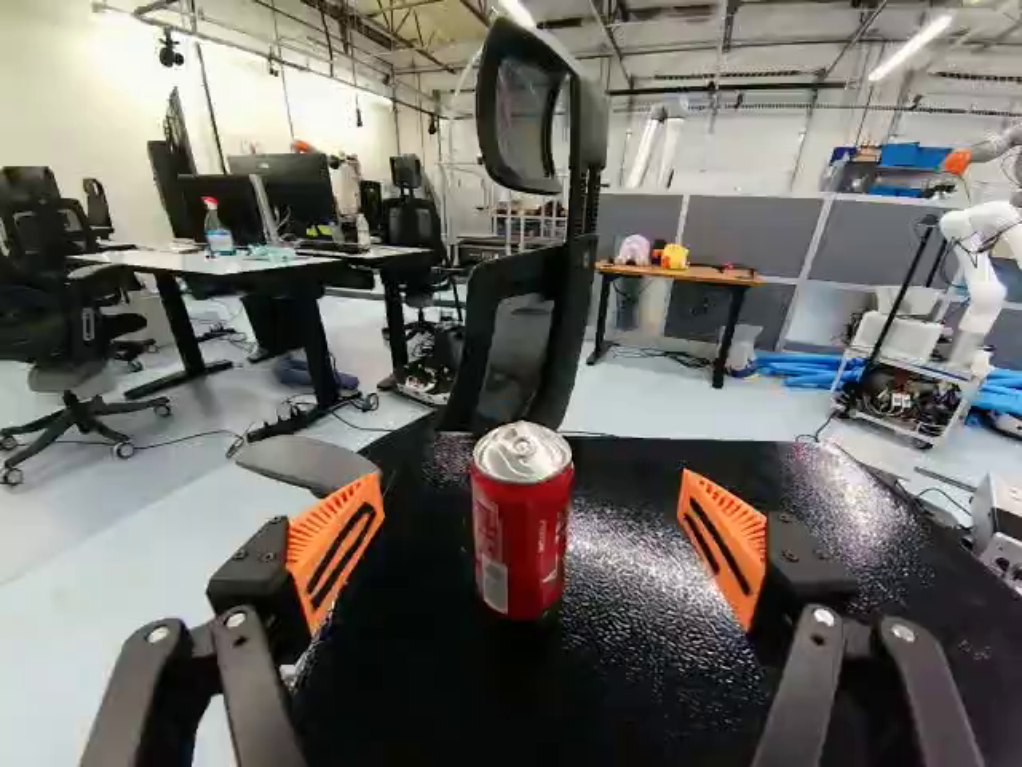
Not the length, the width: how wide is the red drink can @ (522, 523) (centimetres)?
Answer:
5.1 centimetres
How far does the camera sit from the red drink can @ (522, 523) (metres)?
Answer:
0.192 metres
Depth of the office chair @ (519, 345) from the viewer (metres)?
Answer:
0.523 metres
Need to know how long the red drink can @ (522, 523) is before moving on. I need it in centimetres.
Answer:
11.9 centimetres
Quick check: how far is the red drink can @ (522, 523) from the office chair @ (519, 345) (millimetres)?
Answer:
359 millimetres
